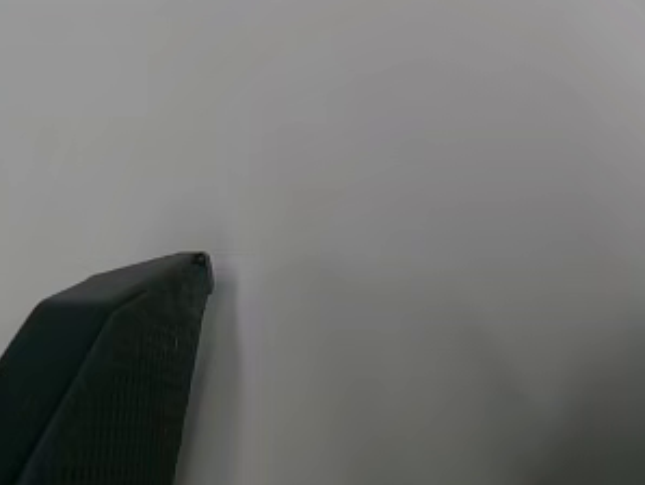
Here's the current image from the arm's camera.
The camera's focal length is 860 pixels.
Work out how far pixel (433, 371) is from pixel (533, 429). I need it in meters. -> It comes to 0.013 m.
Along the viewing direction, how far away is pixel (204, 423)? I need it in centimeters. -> About 9.9 cm from the camera.
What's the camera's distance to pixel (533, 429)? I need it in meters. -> The camera is 0.092 m from pixel (533, 429).
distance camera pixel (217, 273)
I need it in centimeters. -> About 11.0 cm.
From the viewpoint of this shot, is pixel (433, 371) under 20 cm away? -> Yes.
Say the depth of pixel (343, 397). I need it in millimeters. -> Approximately 98 mm.
